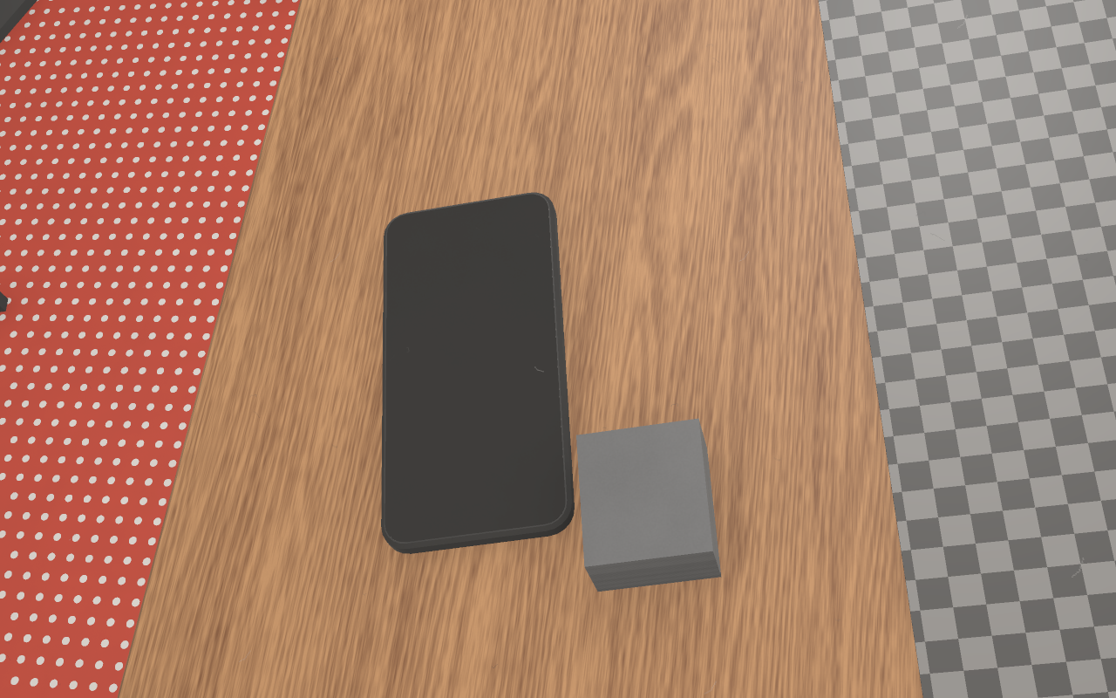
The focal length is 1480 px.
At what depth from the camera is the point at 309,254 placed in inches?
24.24

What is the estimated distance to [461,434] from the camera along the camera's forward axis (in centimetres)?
55.1

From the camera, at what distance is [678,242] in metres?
0.581

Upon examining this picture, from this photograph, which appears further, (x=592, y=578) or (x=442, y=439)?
(x=442, y=439)

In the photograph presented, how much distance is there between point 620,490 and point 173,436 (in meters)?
0.899

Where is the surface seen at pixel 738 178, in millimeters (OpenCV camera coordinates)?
(72, -68, 590)

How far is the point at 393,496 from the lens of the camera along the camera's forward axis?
54.4cm

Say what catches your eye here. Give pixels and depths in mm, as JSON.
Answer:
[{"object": "phone", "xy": [474, 377], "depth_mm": 561}]

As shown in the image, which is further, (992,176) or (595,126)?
(595,126)

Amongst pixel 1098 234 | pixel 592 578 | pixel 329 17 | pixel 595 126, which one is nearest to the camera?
pixel 592 578

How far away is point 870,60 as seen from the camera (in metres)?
0.601

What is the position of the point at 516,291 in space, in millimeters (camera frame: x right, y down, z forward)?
(-16, -22, 576)

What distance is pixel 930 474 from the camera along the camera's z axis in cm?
51.2

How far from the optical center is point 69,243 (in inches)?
57.55

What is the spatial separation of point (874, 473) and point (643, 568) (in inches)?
3.50

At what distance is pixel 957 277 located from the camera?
1.791 feet

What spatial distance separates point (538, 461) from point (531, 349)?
47 mm

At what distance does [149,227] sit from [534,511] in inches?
40.02
